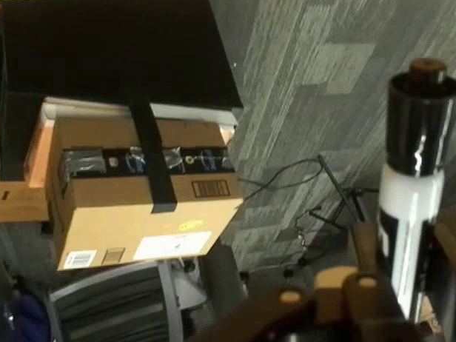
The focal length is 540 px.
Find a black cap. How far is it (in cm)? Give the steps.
Position in the image: (425, 90)
Endpoints: (419, 175), (427, 58)
Size in pixels = √((427 - 419)² + (175 - 58)²) = 117 px
Real size ≈ 3.0 cm
Distance from the camera = focal length × real size / size in pixels = 540 × 3.0 / 117 = 13.8 cm
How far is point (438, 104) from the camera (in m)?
0.131
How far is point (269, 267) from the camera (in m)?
3.768
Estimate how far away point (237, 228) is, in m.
3.050
